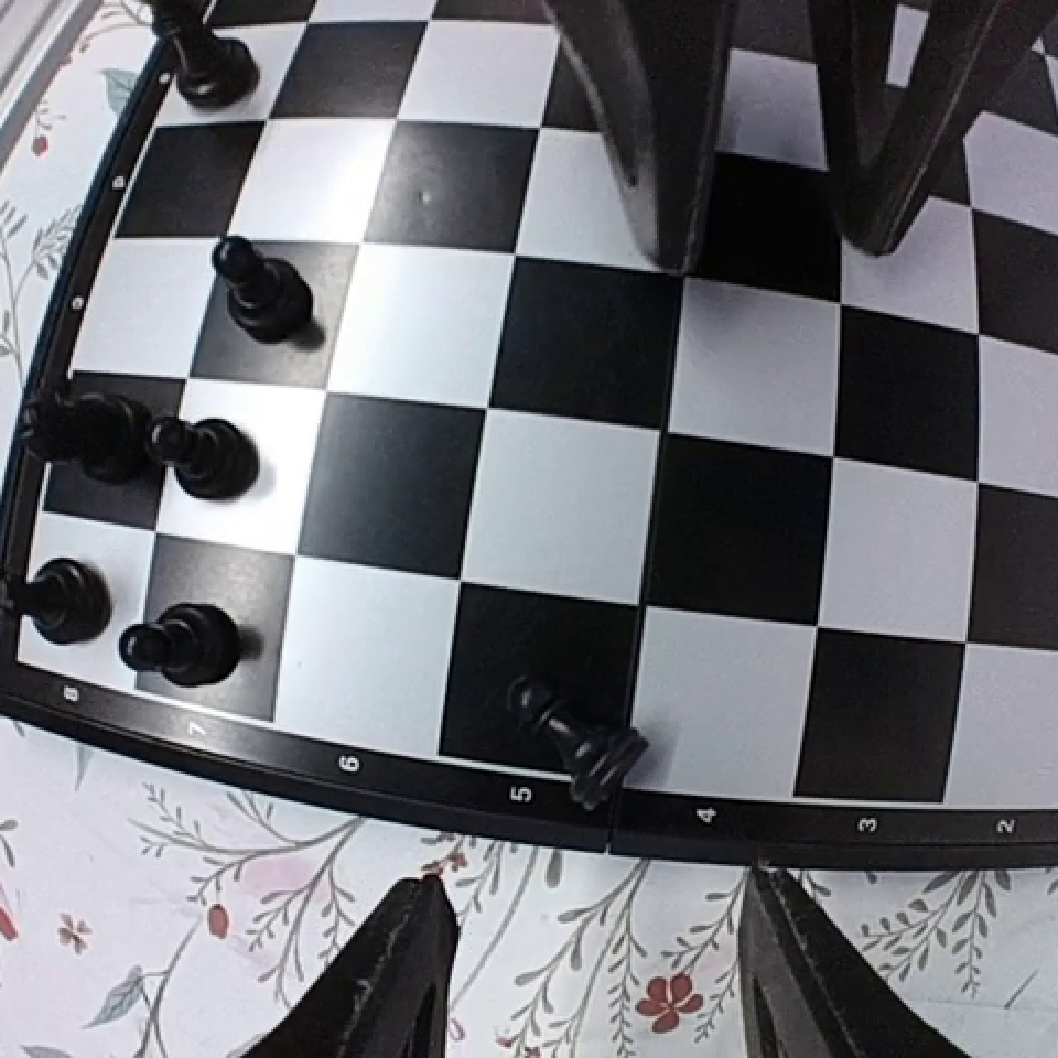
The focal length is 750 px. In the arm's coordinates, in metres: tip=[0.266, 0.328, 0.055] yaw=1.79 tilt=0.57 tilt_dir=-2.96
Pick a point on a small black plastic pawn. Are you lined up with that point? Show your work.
Small black plastic pawn: pixel (600, 754)
Where the gripper would land: (585, 842)
Offset right in the picture ≈ 0.002 m
Offset up in the picture ≈ 0.018 m
Picture right, in the arm's axes = (cos(yaw), sin(yaw)) = (cos(1.79), sin(1.79)) = (-0.217, 0.976)
Picture up, in the arm's axes = (-sin(yaw), cos(yaw)) = (-0.976, -0.217)
Move = offset right * picture right + offset up * picture up = 0.002 * (-0.217, 0.976) + 0.018 * (-0.976, -0.217) = (-0.018, -0.002) m
Target = tip + move = (0.266, 0.328) + (-0.018, -0.002) = (0.248, 0.326) m
Length of the move = sqrt((-0.018)^2 + (-0.002)^2) = 0.018 m
Lined up (within 0.02 m)? 0.018 < 0.02, so yes
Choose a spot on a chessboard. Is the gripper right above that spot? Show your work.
Chessboard: pixel (825, 516)
Where the gripper would land: (585, 842)
Offset right in the picture ≈ 0.045 m
Offset up in the picture ≈ 0.058 m
Picture right, in the arm's axes = (cos(yaw), sin(yaw)) = (cos(1.79), sin(1.79)) = (-0.217, 0.976)
Picture up, in the arm's axes = (-sin(yaw), cos(yaw)) = (-0.976, -0.217)
Move = offset right * picture right + offset up * picture up = 0.045 * (-0.217, 0.976) + 0.058 * (-0.976, -0.217) = (-0.066, 0.031) m
Target = tip + move = (0.266, 0.328) + (-0.066, 0.031) = (0.200, 0.359) m
Length of the move = sqrt((-0.066)^2 + 0.031^2) = 0.073 m
Lined up (within 0.02 m)? 0.073 >= 0.02, so no
